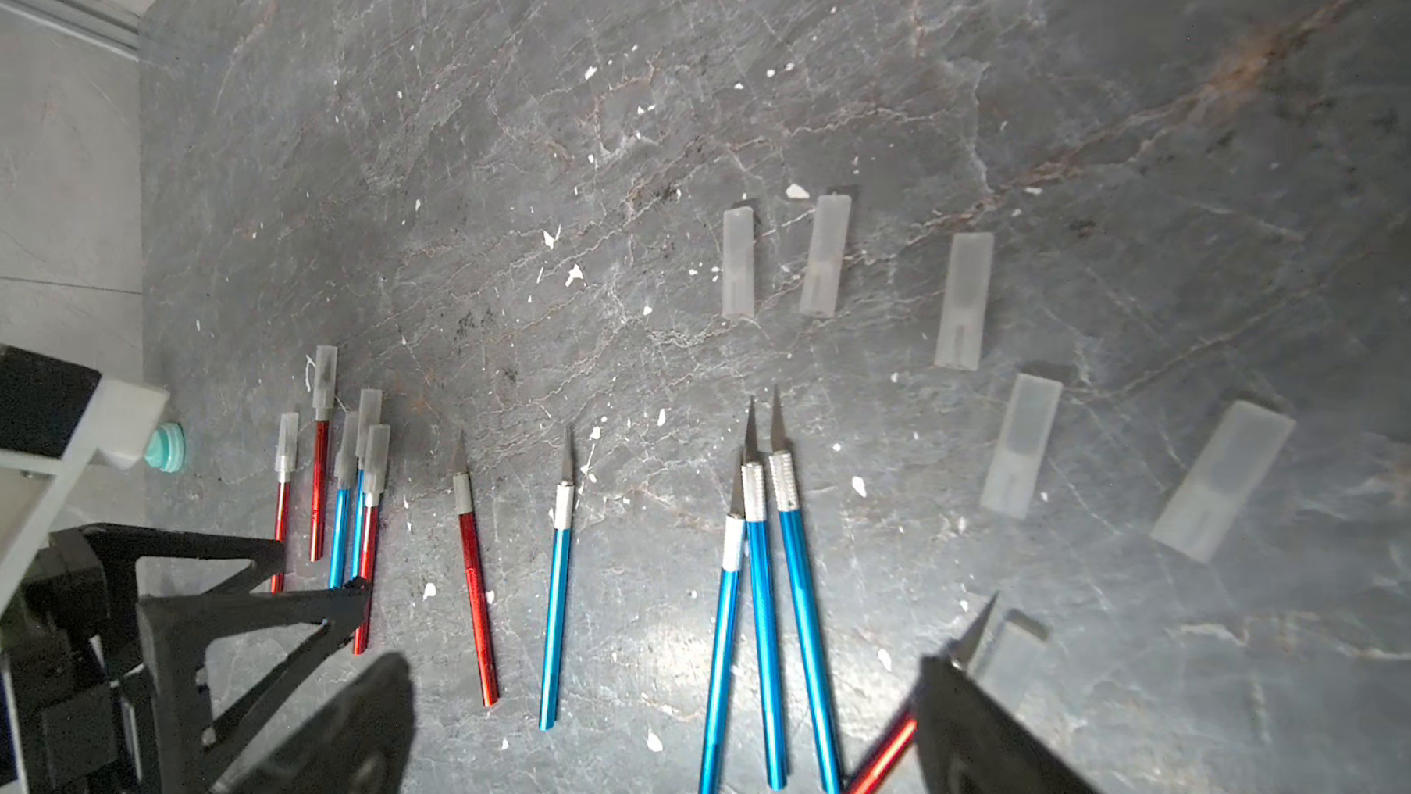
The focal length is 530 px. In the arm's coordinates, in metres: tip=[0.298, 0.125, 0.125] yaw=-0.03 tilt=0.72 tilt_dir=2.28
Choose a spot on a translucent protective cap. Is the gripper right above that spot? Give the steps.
Translucent protective cap: pixel (1237, 459)
Where the gripper would land: (832, 539)
Gap right in the picture ≈ 0.107 m
Gap up in the picture ≈ 0.033 m
Picture right, in the arm's axes = (cos(yaw), sin(yaw)) = (cos(-0.03), sin(-0.03)) = (1.000, -0.030)
Picture up, in the arm's axes = (-sin(yaw), cos(yaw)) = (0.030, 1.000)
Move = gap right × picture right + gap up × picture up = 0.107 × (1.000, -0.030) + 0.033 × (0.030, 1.000) = (0.108, 0.030) m
New position = tip + move = (0.298, 0.125) + (0.108, 0.030) = (0.406, 0.155) m
Length of the move = √(0.108² + 0.030²) = 0.112 m
Lined up (within 0.02 m)? 0.112 ≥ 0.02, so no
